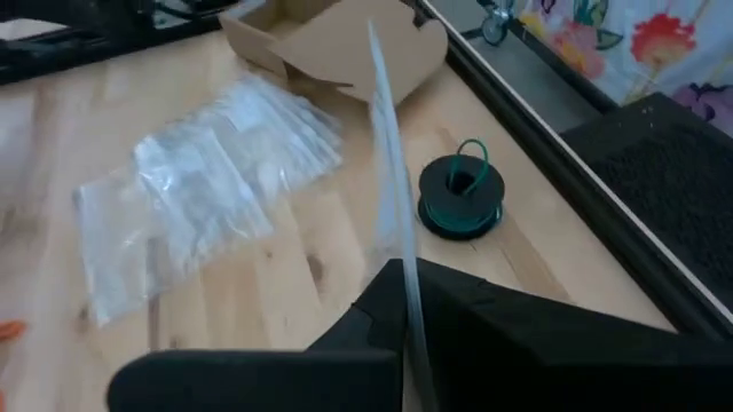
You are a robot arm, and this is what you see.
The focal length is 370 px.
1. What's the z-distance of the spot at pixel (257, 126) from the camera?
About 401 mm.
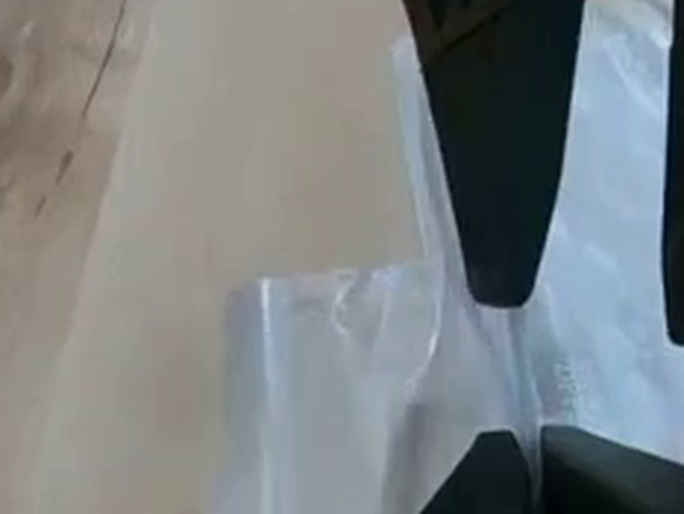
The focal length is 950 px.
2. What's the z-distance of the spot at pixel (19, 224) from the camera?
About 276 mm.
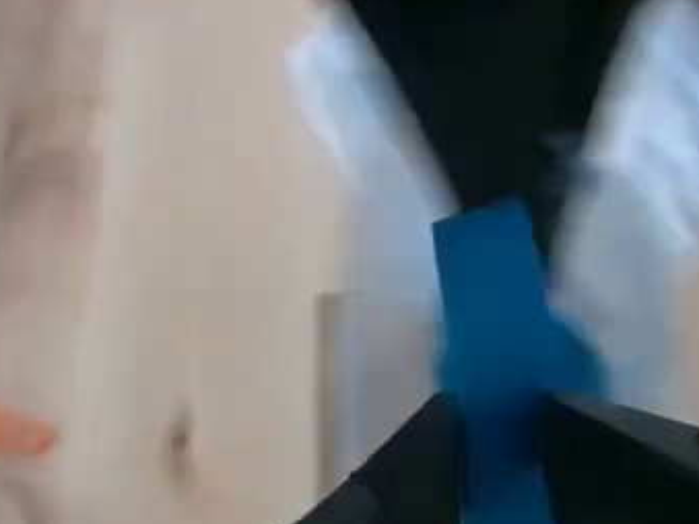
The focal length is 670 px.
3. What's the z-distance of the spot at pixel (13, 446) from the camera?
About 258 mm.
